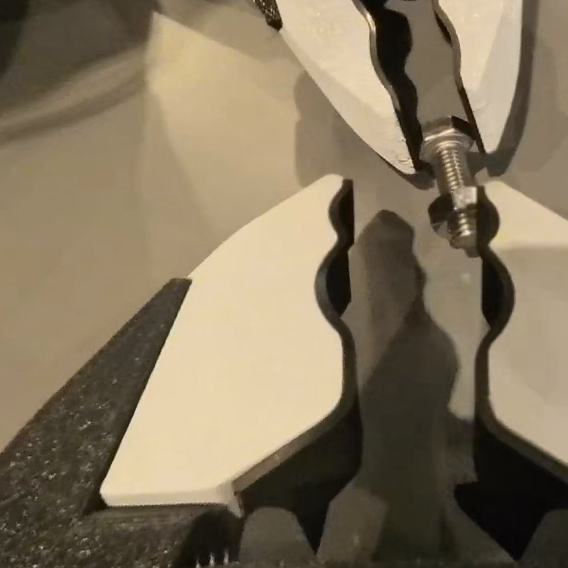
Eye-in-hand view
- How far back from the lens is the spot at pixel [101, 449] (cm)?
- About 7.6 centimetres.
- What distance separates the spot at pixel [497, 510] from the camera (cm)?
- About 13.6 centimetres.
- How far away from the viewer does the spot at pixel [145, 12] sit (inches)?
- About 9.6 inches.
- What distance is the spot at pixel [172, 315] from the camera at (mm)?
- About 93 millimetres.
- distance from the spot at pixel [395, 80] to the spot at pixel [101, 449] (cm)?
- About 16.8 centimetres.
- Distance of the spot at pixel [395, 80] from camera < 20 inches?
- Yes.
